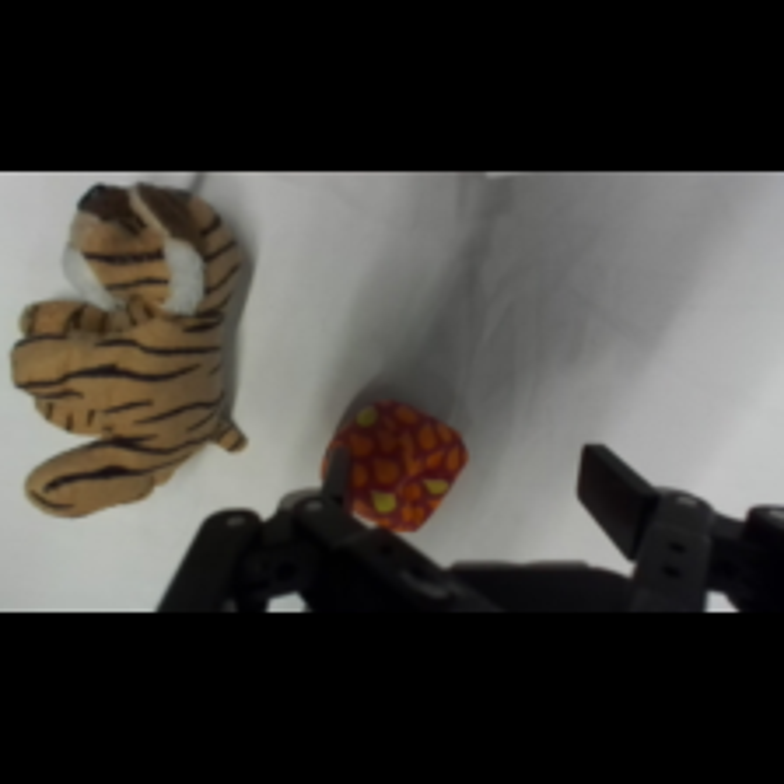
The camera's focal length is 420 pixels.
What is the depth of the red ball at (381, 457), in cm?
19.8
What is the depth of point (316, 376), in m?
0.226
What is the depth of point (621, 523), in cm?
12.5
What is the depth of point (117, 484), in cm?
17.4
